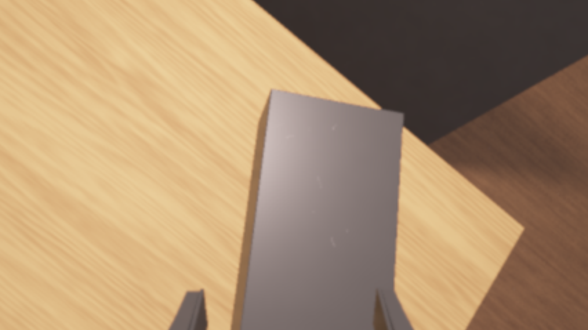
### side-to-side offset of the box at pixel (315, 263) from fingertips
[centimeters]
Looks like 1.8 cm to the right.

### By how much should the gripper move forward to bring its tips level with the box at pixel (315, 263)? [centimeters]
15.4 cm along the approach axis.

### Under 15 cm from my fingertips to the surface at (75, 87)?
No

